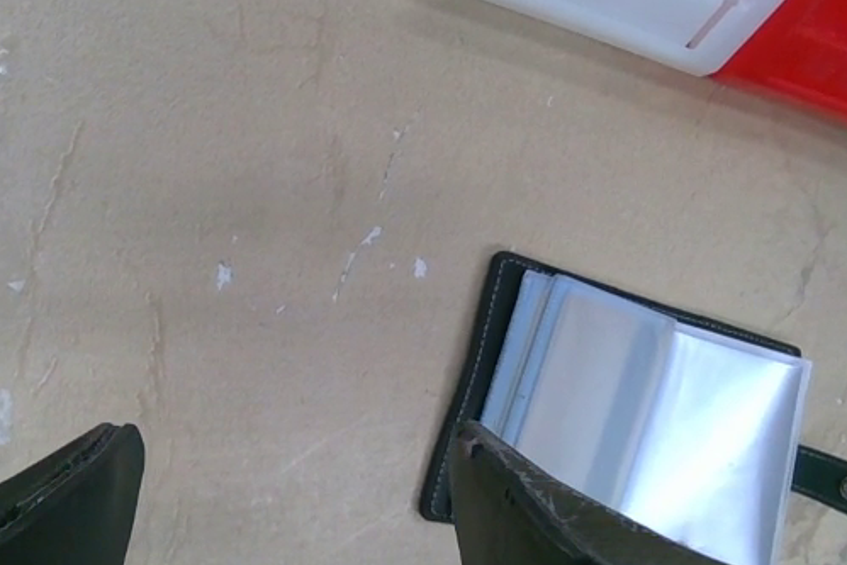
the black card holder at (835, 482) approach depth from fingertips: 7.5 cm
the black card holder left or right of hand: right
